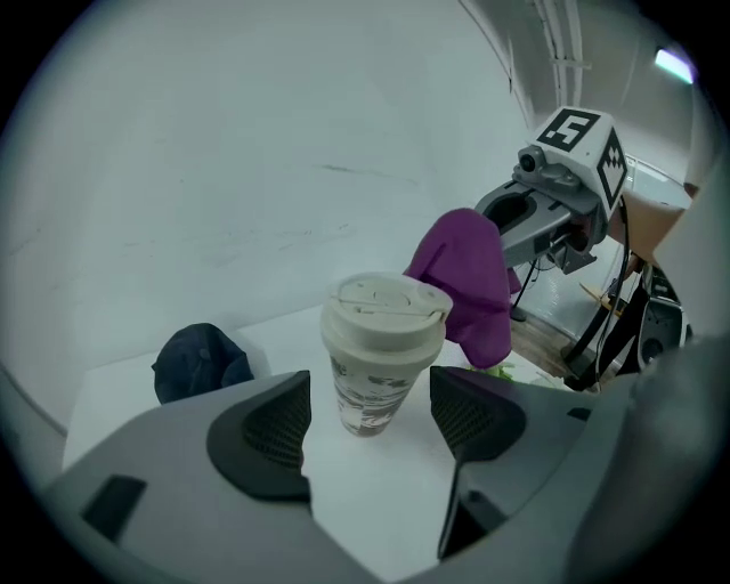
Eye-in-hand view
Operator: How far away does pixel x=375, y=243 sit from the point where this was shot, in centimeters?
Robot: 47.4 centimeters
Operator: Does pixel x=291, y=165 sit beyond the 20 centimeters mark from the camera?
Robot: yes
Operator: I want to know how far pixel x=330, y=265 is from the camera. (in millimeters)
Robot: 417 millimeters
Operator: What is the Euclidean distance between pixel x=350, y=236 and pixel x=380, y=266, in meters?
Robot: 0.145 meters
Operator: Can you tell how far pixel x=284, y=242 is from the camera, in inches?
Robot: 13.0 inches
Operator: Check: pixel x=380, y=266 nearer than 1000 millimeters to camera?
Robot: yes
